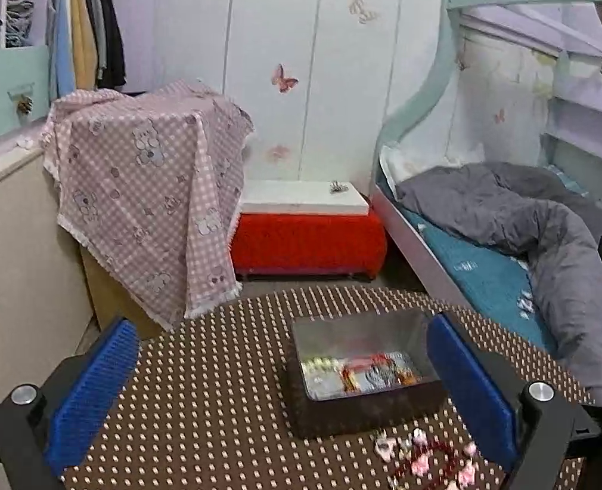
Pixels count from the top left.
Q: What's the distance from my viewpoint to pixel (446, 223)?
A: 1340mm
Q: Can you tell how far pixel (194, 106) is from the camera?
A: 1036mm
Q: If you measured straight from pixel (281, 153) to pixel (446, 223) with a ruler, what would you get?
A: 847mm
